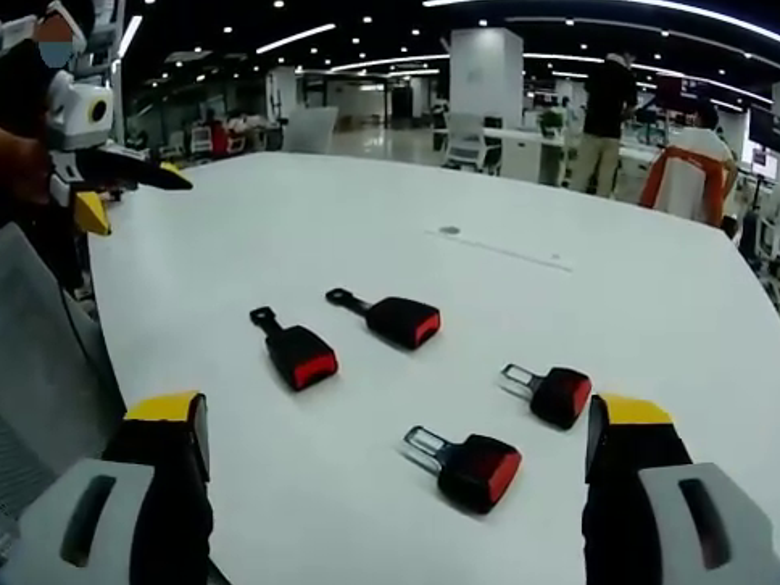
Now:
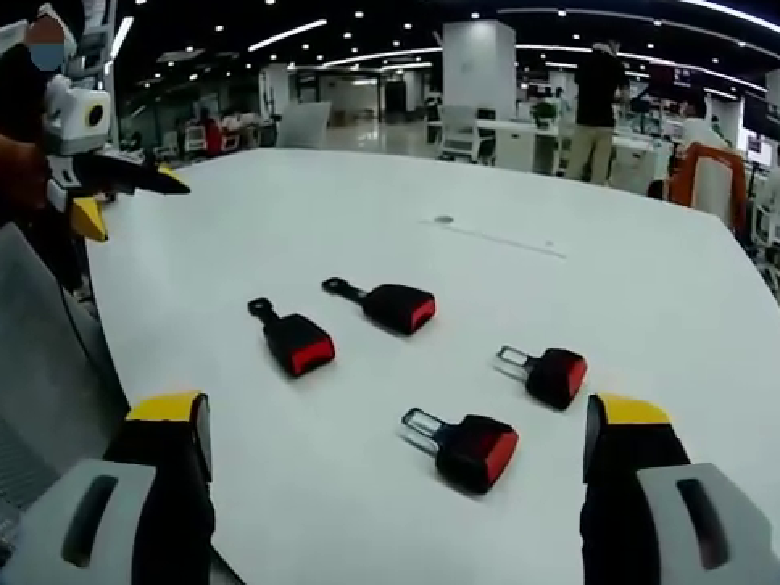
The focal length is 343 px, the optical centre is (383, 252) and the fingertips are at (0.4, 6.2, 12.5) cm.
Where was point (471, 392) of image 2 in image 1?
[474, 410]
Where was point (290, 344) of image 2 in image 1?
[293, 356]
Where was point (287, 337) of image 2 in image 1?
[290, 349]
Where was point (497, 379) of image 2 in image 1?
[501, 397]
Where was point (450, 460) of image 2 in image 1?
[452, 480]
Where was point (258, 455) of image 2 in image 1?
[259, 467]
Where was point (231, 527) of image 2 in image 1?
[230, 539]
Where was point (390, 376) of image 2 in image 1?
[394, 391]
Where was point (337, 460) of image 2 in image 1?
[339, 476]
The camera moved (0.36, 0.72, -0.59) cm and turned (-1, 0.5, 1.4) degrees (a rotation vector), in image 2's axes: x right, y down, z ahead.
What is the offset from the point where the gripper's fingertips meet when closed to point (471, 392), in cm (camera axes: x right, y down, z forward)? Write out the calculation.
Same point in image 1: (474, 410)
Lens distortion: too large to triangulate
Estimated depth: about 27.9 cm
Right of the camera: about 7.8 cm
Down from the camera: about 12.5 cm
Offset = (right, down, depth) - fingertips = (7.8, 12.5, 27.9) - (0.4, 6.2, 12.5) = (7.4, 6.3, 15.4) cm
Would the fingertips close on that exact spot? no
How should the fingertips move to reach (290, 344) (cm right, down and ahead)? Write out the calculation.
Same point in image 1: (293, 356)
Lens distortion: small
Without the rotation = (293, 356) rotated by (1, -0.5, -1.4) degrees = (293, 352)
Parallax in y = 352 - 344 = 8 px, too small to triangulate
Estimated depth: about 30.3 cm
Right of the camera: about -8.7 cm
Down from the camera: about 8.6 cm
Offset = (right, down, depth) - fingertips = (-8.7, 8.6, 30.3) - (0.4, 6.2, 12.5) = (-9.1, 2.4, 17.8) cm
Would the fingertips close on that exact spot? no
